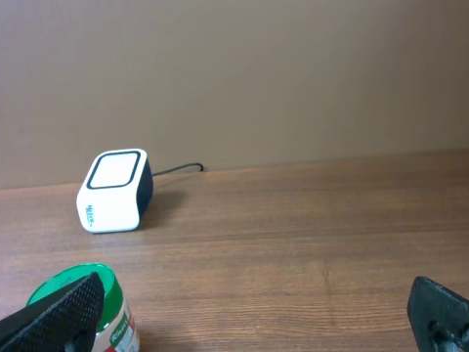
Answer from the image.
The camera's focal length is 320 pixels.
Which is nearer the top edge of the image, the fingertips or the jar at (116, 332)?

the fingertips

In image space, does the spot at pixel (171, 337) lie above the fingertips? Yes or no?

no

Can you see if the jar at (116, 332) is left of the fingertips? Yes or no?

yes

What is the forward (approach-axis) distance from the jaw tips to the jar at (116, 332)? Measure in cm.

10cm

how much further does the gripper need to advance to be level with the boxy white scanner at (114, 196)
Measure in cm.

33cm

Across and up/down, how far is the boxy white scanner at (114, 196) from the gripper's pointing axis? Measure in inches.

8in left, 6in down

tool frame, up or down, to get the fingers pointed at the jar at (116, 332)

down

